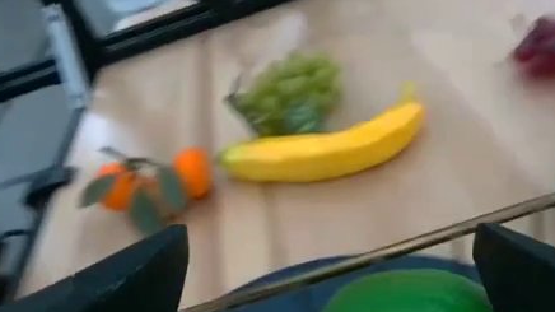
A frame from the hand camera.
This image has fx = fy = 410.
[request] Estimate how far from the lens the point at (418, 7) is. Use centimeters. Leave out the unit.
[reply] 50.6
[request] The point at (71, 36) vs the point at (102, 268): is the first one farther from the camera? (yes/no)
[reply] yes
[request] Give the depth of the point at (385, 186) relative to the camera. Use centimeters. Leave out the unit.
[reply] 32.0
